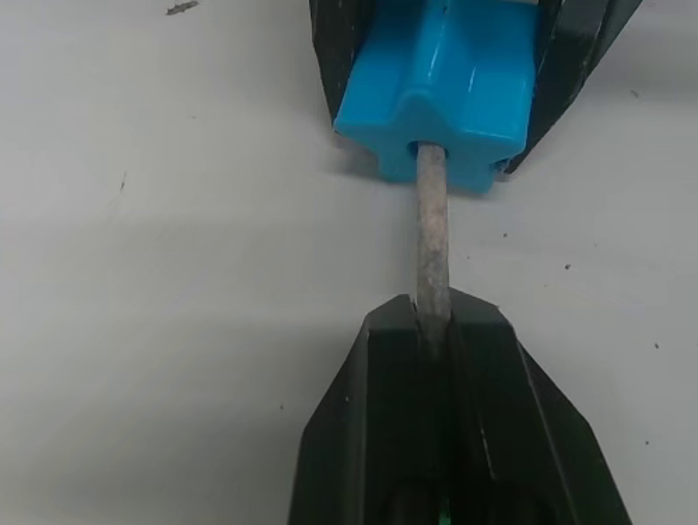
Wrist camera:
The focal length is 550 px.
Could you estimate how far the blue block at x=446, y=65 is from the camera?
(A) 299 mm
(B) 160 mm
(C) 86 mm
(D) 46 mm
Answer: C
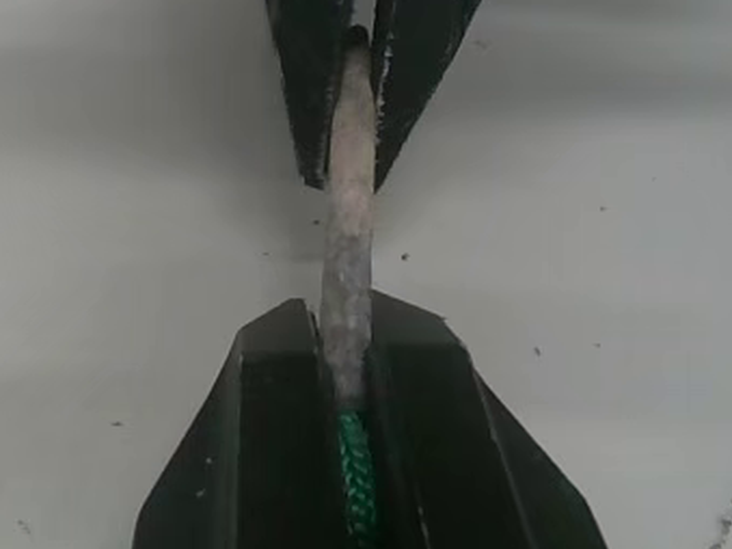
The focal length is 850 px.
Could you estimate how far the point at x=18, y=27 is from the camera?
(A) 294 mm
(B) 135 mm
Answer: B
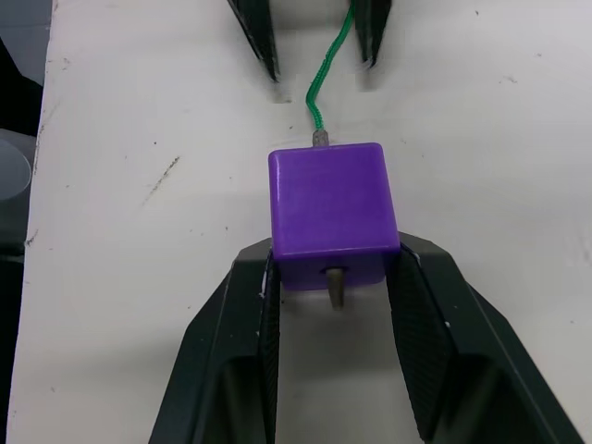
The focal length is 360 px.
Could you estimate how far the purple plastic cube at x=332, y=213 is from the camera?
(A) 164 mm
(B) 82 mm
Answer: B
